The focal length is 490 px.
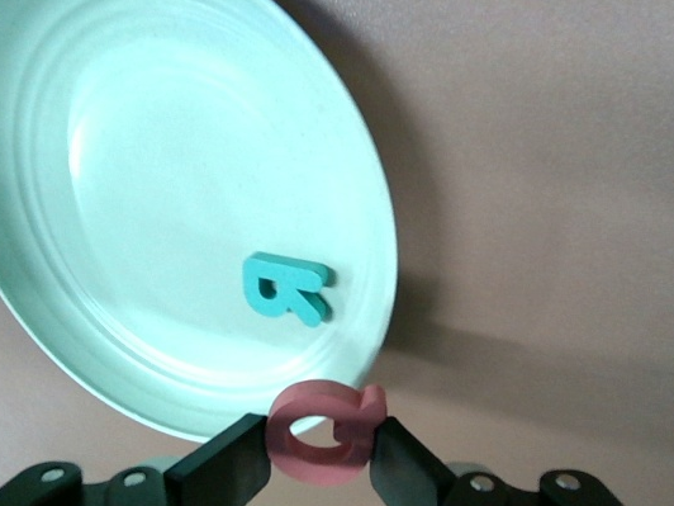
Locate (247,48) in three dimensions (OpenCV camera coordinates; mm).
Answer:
(-30, -69, 168)

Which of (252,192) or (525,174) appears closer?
(525,174)

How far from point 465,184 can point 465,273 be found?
0.110ft

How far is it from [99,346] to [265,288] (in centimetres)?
10.4

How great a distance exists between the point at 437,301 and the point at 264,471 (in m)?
0.087

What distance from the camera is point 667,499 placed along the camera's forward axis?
7.41 inches

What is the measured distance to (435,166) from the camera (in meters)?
0.169

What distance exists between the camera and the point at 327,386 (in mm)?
146

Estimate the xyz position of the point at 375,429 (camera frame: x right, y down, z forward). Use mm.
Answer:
(12, 53, 146)

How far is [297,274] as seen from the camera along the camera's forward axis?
0.189 metres

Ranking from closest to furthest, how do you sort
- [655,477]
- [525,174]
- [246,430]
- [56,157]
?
[246,430], [525,174], [655,477], [56,157]

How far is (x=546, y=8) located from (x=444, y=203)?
0.218ft

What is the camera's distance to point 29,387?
0.305m

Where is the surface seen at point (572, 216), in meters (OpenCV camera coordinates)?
(0.078, -0.012, 0.160)

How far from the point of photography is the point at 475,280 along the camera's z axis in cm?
18.0

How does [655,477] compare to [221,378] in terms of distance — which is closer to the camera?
[655,477]

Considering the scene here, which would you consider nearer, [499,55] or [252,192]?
[499,55]

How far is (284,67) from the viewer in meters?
0.166

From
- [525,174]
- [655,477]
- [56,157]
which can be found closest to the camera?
[525,174]

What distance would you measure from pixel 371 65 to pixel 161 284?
13.5 centimetres

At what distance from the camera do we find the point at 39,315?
0.239 metres

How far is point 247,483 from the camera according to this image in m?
0.135

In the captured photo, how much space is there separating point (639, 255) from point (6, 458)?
16.11 inches
